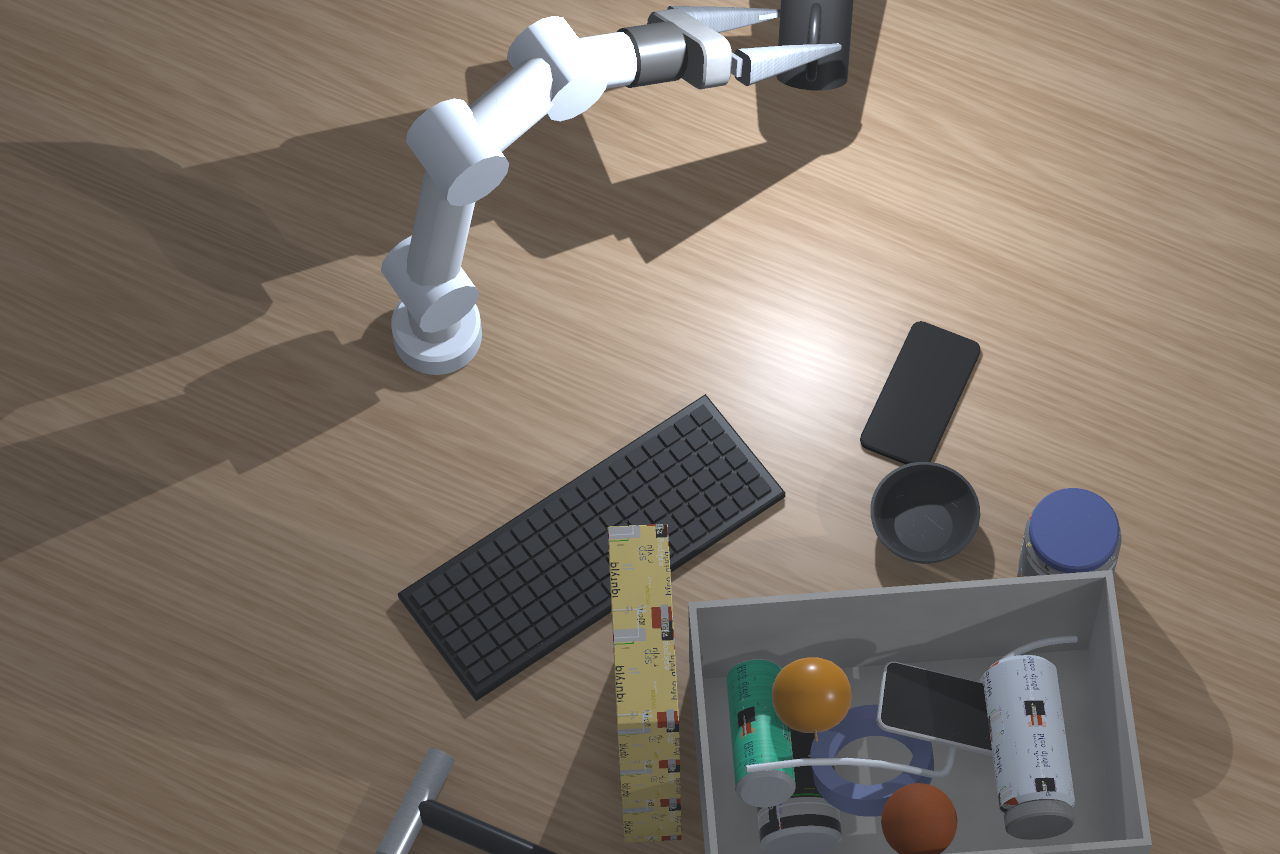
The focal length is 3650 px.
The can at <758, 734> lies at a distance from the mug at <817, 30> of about 0.7 meters.
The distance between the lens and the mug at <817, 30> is 3.5 meters.
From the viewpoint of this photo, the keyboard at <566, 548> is 3.5 meters away.
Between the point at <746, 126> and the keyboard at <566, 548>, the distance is 0.5 meters.
